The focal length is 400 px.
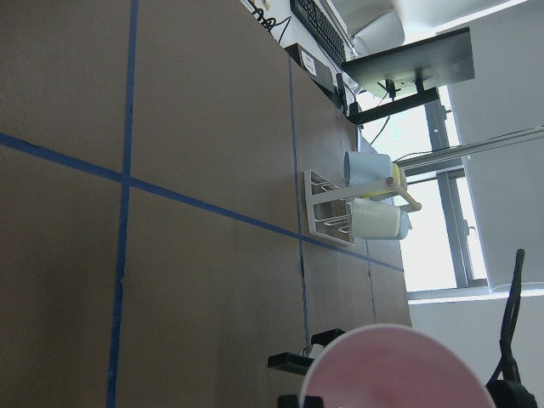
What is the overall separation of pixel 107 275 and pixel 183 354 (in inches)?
5.03

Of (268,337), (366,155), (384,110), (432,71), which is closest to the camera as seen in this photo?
(268,337)

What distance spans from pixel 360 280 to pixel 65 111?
0.79 m

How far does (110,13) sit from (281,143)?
375mm

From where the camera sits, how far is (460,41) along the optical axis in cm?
99.2

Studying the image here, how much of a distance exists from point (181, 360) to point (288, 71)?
61.8 centimetres

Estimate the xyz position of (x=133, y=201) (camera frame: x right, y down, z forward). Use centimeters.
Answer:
(-14.4, -0.5, 40.9)

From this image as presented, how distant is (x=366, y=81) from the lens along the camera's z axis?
1187 mm

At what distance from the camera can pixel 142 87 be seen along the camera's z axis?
0.45 m

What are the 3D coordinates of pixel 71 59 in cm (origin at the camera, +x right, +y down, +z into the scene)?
(-19.1, -14.0, 37.6)

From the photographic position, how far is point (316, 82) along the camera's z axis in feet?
3.54

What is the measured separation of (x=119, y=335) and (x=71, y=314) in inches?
2.10

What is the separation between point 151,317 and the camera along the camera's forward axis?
402mm

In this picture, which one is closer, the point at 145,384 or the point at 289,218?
the point at 145,384

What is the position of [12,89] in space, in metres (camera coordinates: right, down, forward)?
(-0.213, -0.095, 0.321)

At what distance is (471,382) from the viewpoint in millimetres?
209

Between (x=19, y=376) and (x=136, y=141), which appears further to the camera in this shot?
(x=136, y=141)

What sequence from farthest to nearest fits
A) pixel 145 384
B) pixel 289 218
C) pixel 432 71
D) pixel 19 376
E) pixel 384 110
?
pixel 384 110, pixel 432 71, pixel 289 218, pixel 145 384, pixel 19 376

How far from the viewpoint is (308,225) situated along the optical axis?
77.3cm

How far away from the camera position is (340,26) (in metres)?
1.63

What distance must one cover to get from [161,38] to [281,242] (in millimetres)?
357

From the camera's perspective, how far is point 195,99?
1.750ft

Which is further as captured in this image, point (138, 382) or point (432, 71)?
point (432, 71)
